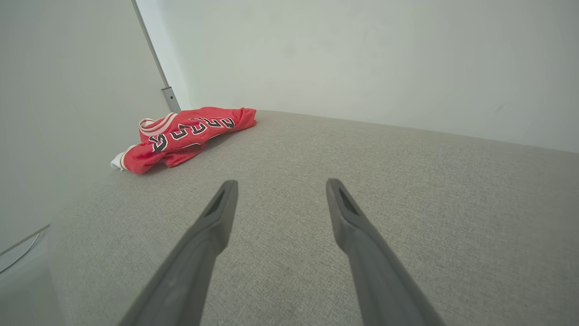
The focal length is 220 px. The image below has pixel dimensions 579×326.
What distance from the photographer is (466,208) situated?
7.52 inches

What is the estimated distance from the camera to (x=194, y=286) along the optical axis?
0.064 m

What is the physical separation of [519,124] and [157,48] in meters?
1.194

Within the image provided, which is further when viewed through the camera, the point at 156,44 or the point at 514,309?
the point at 156,44

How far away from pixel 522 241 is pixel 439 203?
0.062 meters

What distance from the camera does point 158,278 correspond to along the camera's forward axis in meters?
0.061

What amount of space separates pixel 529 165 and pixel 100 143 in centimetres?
117.2

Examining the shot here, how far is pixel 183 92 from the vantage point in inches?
40.66

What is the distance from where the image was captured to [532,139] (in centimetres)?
37.6

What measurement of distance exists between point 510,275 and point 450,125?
40.1cm

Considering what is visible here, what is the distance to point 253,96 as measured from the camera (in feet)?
2.537

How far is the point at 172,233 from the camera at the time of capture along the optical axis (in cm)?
24.2

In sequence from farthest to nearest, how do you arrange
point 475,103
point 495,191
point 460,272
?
1. point 475,103
2. point 495,191
3. point 460,272

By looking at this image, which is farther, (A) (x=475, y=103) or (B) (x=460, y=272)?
(A) (x=475, y=103)

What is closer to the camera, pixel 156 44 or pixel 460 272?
pixel 460 272

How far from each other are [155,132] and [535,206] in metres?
0.548

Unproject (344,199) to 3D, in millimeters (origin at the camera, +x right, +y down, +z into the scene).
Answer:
(23, 9, 96)

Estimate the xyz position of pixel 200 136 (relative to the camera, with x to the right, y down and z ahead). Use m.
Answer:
(-0.150, -0.071, 0.369)

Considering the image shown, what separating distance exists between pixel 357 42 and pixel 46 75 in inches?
37.82

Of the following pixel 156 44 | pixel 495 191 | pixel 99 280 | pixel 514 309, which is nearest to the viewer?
pixel 514 309

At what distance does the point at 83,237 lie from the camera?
0.285 metres

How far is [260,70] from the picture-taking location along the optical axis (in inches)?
27.52

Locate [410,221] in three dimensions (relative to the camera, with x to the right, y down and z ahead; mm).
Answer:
(104, 37, 190)
